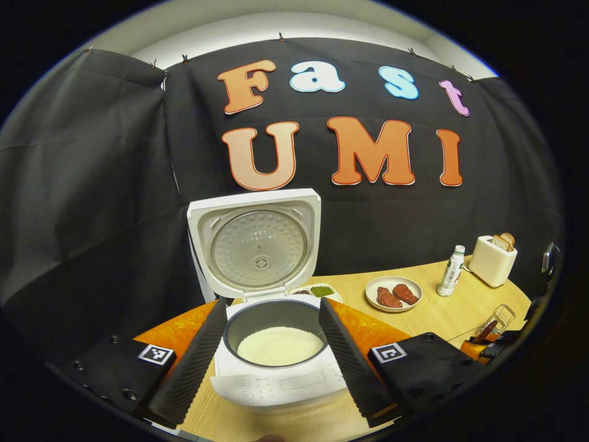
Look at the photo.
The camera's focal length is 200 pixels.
How far away from the viewer does the surface at [404, 140] sit (cm)? Return JSON.
Answer:
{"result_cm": 65.2}
Along the viewing direction, how far away is the surface at [311, 246] (cm)? Return JSON.
Answer:
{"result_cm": 40.5}
How far are the surface at [311, 246] and the surface at [407, 117] from each other (cm)? Return JSON.
Answer:
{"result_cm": 75.3}
Now determine: the surface at [407, 117] or the surface at [232, 360], which is farther from the camera? Return JSON.
Answer:
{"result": "surface at [407, 117]"}
Distance between the surface at [232, 77] and the surface at [404, 140] please
Give it in cm. Return JSON.
Answer:
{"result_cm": 85.0}
Can you tell if the surface at [322, 317] is more than 28cm away from the camera? Return JSON.
Answer:
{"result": false}
Quick one: depth of the surface at [310, 201] (cm)? Return JSON.
Answer:
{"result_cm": 35.8}
Depth of the surface at [232, 77] from the viewer (cm)? Return JSON.
Answer:
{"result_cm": 67.3}
